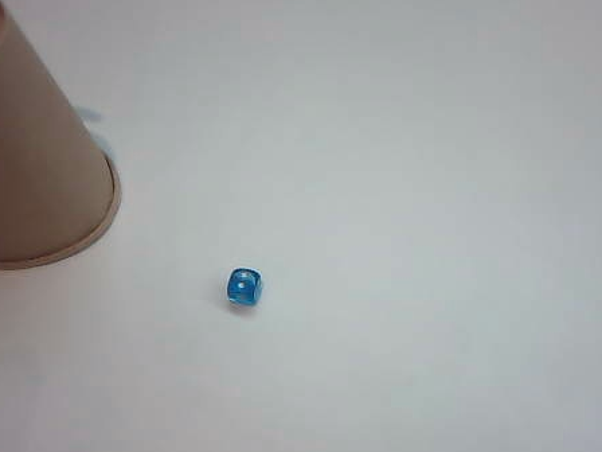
Input: Which one is closer up, the cup or the blue cube?
Output: The cup is the nearer one.
Input: What is the distance between the cup @ (x=6, y=152) and the blue cube @ (x=245, y=287), measured point to point? No need to be exact.
Output: Best guess: 10 centimeters.
Input: Exceeds 3.3 centimeters in width: the blue cube? Yes or no?
Output: No.
